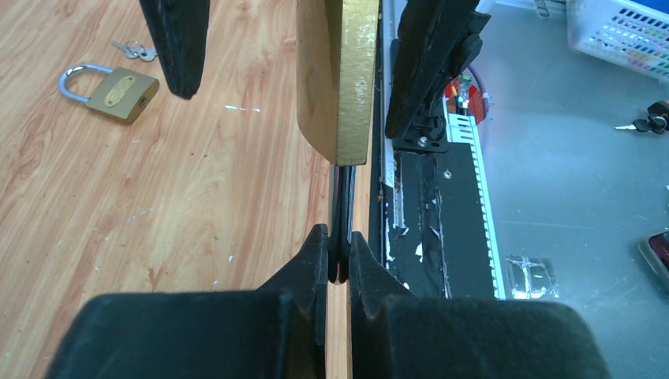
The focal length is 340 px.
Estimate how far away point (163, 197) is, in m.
0.35
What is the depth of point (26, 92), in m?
0.38
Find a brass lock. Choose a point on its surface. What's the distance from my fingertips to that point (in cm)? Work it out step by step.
Where the fingertips would meet: pixel (338, 235), depth ~ 14.9 cm
Brass lock: pixel (126, 90), depth ~ 38.7 cm
Ahead = object depth - fingertip depth = 38.7 - 14.9 = 23.8 cm
Right of the fingertips ~ -24.5 cm
Down from the fingertips ~ -13.6 cm
Straight-line distance = sqrt(ahead**2 + right**2 + down**2) = sqrt(23.8**2 + (-24.5)**2 + (-13.6)**2) = 36.8 cm
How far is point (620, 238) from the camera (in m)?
0.41
